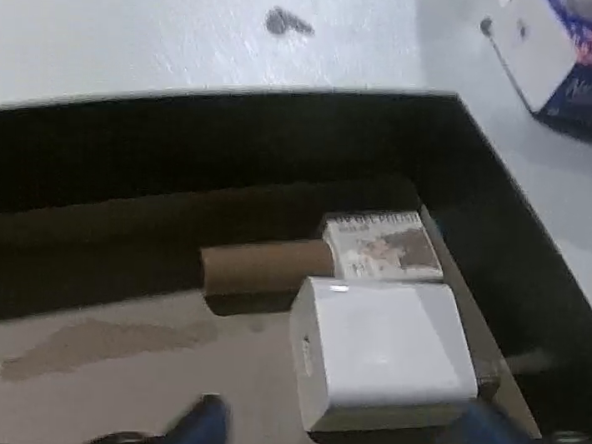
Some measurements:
need width of the white block seen at 378,350 -> ~5.5 cm
